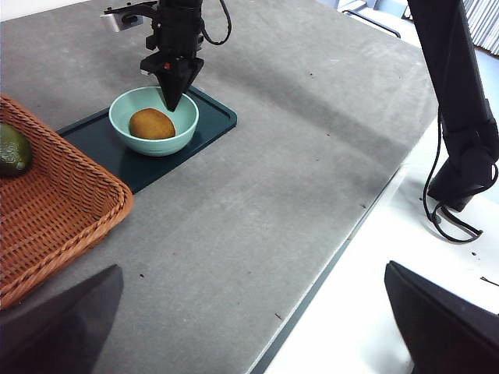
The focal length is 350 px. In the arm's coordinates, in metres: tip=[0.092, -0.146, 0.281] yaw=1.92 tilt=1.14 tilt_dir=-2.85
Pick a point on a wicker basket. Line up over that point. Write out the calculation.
Wicker basket: at (47, 211)
Where the gripper would land: below the image
Error right in the image ≈ -0.220 m
Error up in the image ≈ 0.211 m
Image right, in the arm's axes = (cos(yaw), sin(yaw)) = (cos(1.92), sin(1.92)) = (-0.342, 0.940)
Image up, in the arm's axes = (-sin(yaw), cos(yaw)) = (-0.940, -0.342)
Move = error right × image right + error up × image up = -0.220 × (-0.342, 0.940) + 0.211 × (-0.940, -0.342) = (-0.123, -0.279) m
New position = tip + move = (0.092, -0.146) + (-0.123, -0.279) = (-0.031, -0.425) m
Distance to move = √((-0.123)² + (-0.279)²) = 0.305 m
Lined up before the move (within 0.02 m)? 0.305 ≥ 0.02, so no
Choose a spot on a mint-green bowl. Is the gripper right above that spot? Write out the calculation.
Mint-green bowl: at (156, 147)
Where the gripper would land: below the image
Error right in the image ≈ -0.112 m
Error up in the image ≈ 0.317 m
Image right, in the arm's axes = (cos(yaw), sin(yaw)) = (cos(1.92), sin(1.92)) = (-0.342, 0.940)
Image up, in the arm's axes = (-sin(yaw), cos(yaw)) = (-0.940, -0.342)
Move = error right × image right + error up × image up = -0.112 × (-0.342, 0.940) + 0.317 × (-0.940, -0.342) = (-0.260, -0.214) m
New position = tip + move = (0.092, -0.146) + (-0.260, -0.214) = (-0.168, -0.360) m
Distance to move = √((-0.260)² + (-0.214)²) = 0.337 m
Lined up (within 0.02 m)? 0.337 ≥ 0.02, so no
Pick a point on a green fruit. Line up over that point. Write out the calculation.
Green fruit: at (14, 150)
Where the gripper would land: below the image
Error right in the image ≈ -0.264 m
Error up in the image ≈ 0.262 m
Image right, in the arm's axes = (cos(yaw), sin(yaw)) = (cos(1.92), sin(1.92)) = (-0.342, 0.940)
Image up, in the arm's axes = (-sin(yaw), cos(yaw)) = (-0.940, -0.342)
Move = error right × image right + error up × image up = -0.264 × (-0.342, 0.940) + 0.262 × (-0.940, -0.342) = (-0.156, -0.338) m
New position = tip + move = (0.092, -0.146) + (-0.156, -0.338) = (-0.064, -0.484) m
Distance to move = √((-0.156)² + (-0.338)²) = 0.372 m
Lined up before the move (within 0.02 m)? 0.372 ≥ 0.02, so no
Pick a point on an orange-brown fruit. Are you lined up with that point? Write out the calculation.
Orange-brown fruit: at (152, 123)
Where the gripper would land: below the image
Error right in the image ≈ -0.123 m
Error up in the image ≈ 0.350 m
Image right, in the arm's axes = (cos(yaw), sin(yaw)) = (cos(1.92), sin(1.92)) = (-0.342, 0.940)
Image up, in the arm's axes = (-sin(yaw), cos(yaw)) = (-0.940, -0.342)
Move = error right × image right + error up × image up = -0.123 × (-0.342, 0.940) + 0.350 × (-0.940, -0.342) = (-0.287, -0.235) m
New position = tip + move = (0.092, -0.146) + (-0.287, -0.235) = (-0.195, -0.381) m
Distance to move = √((-0.287)² + (-0.235)²) = 0.371 m
Lined up (within 0.02 m)? 0.371 ≥ 0.02, so no
